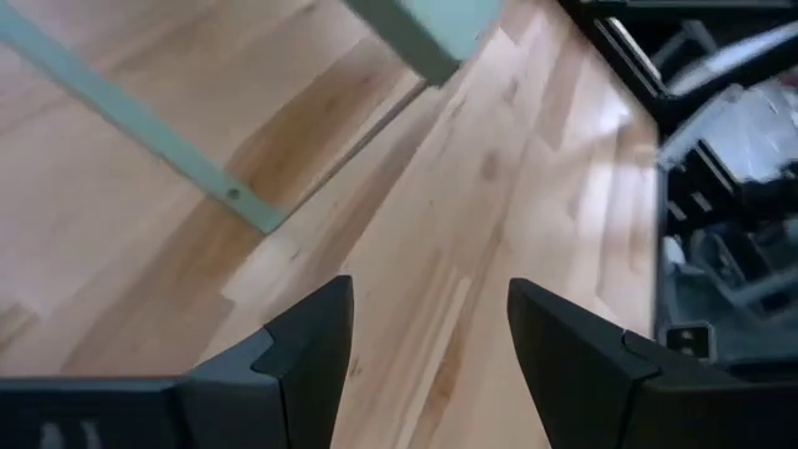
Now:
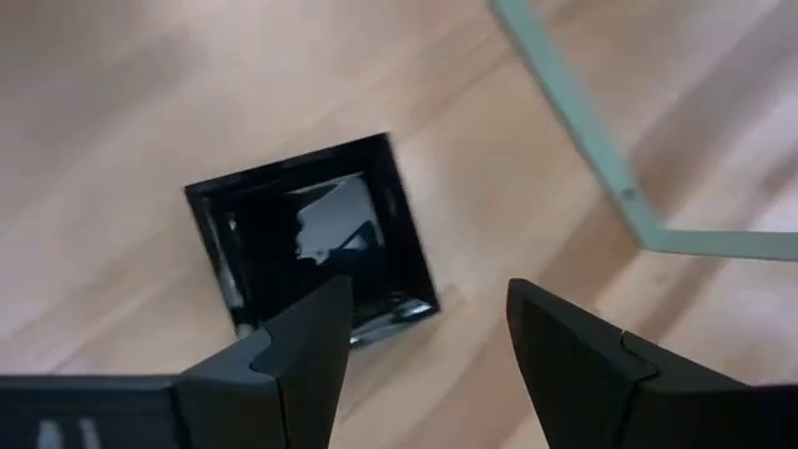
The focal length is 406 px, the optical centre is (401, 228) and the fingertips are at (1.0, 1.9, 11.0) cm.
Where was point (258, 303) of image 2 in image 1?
out of view
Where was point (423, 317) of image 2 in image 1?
out of view
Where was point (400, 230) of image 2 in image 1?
out of view
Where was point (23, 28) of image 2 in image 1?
out of view
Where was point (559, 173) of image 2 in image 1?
[147, 183]
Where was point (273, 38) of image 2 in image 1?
out of view
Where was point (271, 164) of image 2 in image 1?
out of view
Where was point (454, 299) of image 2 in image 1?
[18, 321]
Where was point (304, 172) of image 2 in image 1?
out of view
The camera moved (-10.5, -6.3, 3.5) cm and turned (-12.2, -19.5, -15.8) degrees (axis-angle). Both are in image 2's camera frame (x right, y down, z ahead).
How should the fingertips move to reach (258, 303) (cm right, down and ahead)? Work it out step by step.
Match in image 1: out of view, so can't triangulate
Depth by eye ≈ 12.8 cm
Right of the camera = (x − centre x) × depth ÷ focal length = (258 − 401) × 12.8 ÷ 406 = -4.5 cm
Down from the camera = (y − centre y) × depth ÷ focal length = (303 − 228) × 12.8 ÷ 406 = 2.4 cm
From the fingertips = (right, down, depth) − fingertips = (-4.5, 2.4, 12.8) − (1.0, 1.9, 11.0) = (-5.5, 0.5, 1.8) cm
Would closing now pinch that exact spot? no
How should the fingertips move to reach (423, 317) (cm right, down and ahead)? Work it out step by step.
Match in image 1: out of view, so can't triangulate
Depth by eye ≈ 13.6 cm
Right of the camera = (x − centre x) × depth ÷ focal length = (423 − 401) × 13.6 ÷ 406 = 0.7 cm
Down from the camera = (y − centre y) × depth ÷ focal length = (317 − 228) × 13.6 ÷ 406 = 3.0 cm
From the fingertips = (right, down, depth) − fingertips = (0.7, 3.0, 13.6) − (1.0, 1.9, 11.0) = (-0.3, 1.1, 2.6) cm
Would closing now pinch that exact spot? no
